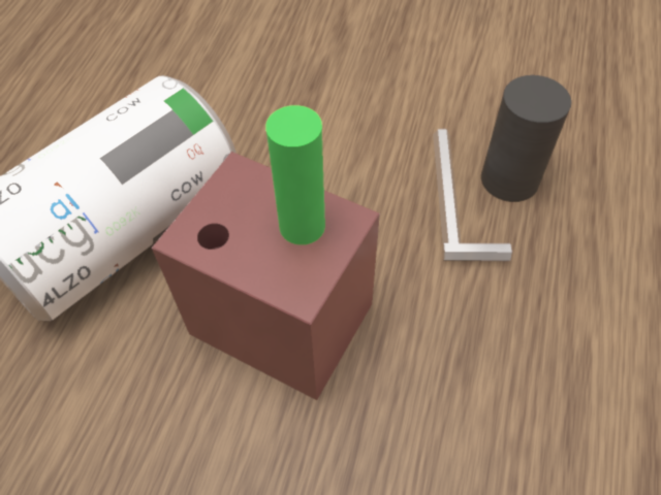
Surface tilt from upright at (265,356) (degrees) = 0 degrees
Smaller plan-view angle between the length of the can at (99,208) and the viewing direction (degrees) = 45 degrees
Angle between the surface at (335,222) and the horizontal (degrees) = 0 degrees
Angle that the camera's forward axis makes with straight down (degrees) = 34 degrees
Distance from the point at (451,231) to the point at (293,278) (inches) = 4.8 in
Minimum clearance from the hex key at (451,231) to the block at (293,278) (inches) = 1.7 in
